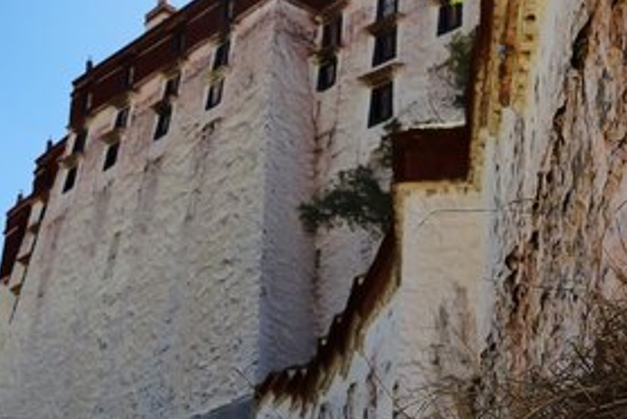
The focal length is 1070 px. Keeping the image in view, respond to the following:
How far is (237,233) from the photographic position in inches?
929

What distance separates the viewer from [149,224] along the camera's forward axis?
2671 cm

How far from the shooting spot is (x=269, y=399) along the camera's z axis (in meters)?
16.9

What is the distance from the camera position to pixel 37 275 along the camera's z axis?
29.7 meters

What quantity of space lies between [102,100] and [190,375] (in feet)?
40.3

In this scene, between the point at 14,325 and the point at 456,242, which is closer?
the point at 456,242

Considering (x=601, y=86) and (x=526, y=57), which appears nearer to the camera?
(x=601, y=86)

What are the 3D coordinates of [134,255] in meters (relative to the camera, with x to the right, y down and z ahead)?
(-4.44, 1.15, 26.43)

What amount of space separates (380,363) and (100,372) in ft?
55.2

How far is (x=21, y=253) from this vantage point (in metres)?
31.7

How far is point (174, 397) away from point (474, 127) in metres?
15.2

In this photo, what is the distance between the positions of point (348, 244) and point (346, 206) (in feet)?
2.75

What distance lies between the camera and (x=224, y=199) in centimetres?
2475

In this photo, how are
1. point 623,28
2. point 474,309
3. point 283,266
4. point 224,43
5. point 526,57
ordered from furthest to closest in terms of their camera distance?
point 224,43
point 283,266
point 474,309
point 526,57
point 623,28

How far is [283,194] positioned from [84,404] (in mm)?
6728

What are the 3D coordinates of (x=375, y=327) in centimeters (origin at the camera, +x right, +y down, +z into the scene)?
(56, 107, 966)

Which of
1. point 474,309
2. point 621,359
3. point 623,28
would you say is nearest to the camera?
point 621,359

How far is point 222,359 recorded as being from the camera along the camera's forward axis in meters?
21.6

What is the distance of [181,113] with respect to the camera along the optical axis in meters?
28.2

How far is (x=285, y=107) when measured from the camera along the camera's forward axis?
2576cm

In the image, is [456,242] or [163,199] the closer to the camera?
[456,242]

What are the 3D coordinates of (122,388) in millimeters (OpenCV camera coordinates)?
(-4277, 4021, 23799)

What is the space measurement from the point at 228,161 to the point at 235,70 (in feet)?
9.77
